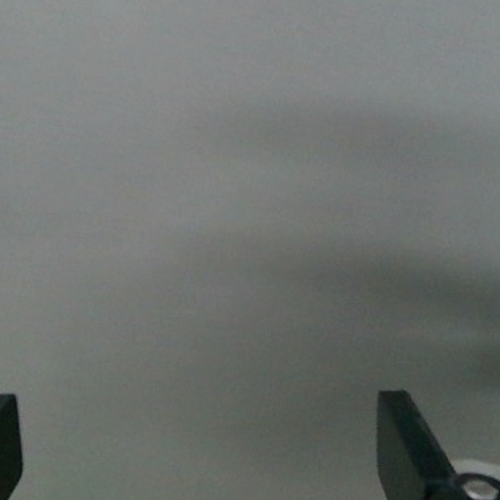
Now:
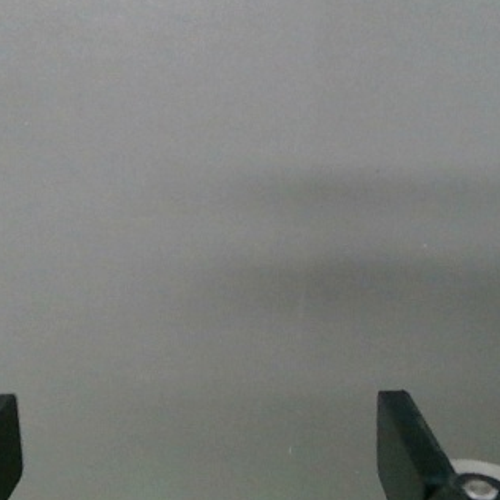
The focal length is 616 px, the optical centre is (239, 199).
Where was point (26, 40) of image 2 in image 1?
out of view
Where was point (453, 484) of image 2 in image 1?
on the gripper
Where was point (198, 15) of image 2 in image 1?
out of view
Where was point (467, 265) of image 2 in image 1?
[236, 335]
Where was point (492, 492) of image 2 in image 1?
on the gripper
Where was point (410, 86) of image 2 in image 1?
[160, 117]
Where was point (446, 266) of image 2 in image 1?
[211, 335]
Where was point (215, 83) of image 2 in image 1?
out of view
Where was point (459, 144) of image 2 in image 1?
[224, 194]
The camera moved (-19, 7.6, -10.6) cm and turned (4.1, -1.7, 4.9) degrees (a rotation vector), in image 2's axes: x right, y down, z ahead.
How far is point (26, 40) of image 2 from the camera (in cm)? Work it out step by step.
In image 1: out of view, so can't triangulate
Depth: about 51.1 cm
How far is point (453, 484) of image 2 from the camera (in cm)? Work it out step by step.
In image 1: it moves with the camera, so can't triangulate
Depth: about 10.9 cm
